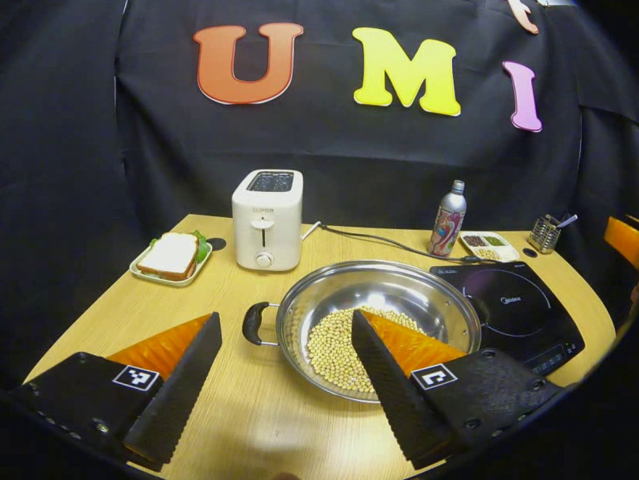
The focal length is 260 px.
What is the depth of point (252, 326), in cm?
26.0
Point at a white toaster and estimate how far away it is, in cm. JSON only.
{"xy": [266, 197], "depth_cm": 41.7}
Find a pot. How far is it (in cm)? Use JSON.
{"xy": [352, 284], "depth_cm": 35.9}
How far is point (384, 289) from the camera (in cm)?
35.6
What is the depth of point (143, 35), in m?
0.49
